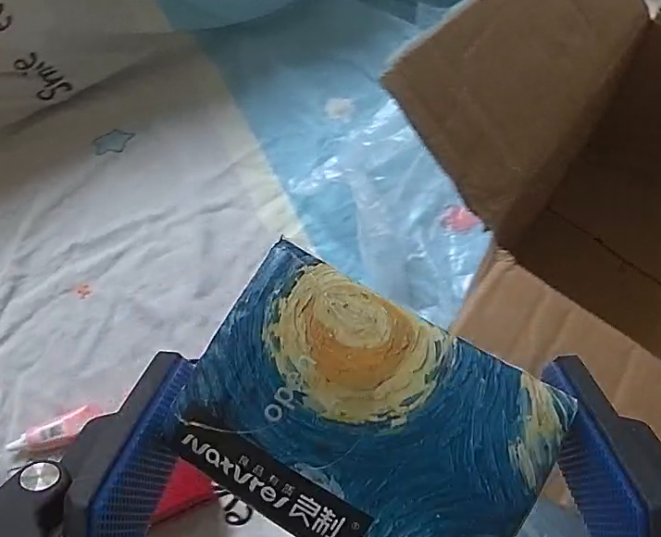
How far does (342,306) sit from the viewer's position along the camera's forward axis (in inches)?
3.90

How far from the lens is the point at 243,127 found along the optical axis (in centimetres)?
47.3

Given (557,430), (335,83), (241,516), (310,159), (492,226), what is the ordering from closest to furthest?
(557,430) → (492,226) → (241,516) → (310,159) → (335,83)

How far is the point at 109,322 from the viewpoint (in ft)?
1.278

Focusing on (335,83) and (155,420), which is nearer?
(155,420)

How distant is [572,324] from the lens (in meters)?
0.217

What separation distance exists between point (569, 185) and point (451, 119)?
244mm

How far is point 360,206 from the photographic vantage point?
0.389 meters

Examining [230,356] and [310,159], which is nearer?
[230,356]

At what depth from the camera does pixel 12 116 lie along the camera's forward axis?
0.452 meters

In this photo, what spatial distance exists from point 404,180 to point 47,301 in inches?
11.16

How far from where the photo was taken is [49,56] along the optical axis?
42.7 cm

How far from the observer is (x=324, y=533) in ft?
0.293

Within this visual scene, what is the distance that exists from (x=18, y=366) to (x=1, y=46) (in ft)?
0.846

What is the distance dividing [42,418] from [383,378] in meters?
0.346

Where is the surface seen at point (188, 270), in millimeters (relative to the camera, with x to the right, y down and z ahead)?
(-104, 3, 409)

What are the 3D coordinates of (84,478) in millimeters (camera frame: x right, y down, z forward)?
(-38, 33, 79)

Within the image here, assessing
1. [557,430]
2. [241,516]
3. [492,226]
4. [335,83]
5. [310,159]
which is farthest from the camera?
[335,83]

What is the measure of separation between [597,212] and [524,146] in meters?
0.211

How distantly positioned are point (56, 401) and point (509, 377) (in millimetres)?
356

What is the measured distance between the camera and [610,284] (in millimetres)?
397

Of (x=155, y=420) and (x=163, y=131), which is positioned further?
(x=163, y=131)

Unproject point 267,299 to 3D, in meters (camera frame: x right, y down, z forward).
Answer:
(-0.011, 0.006, 0.100)
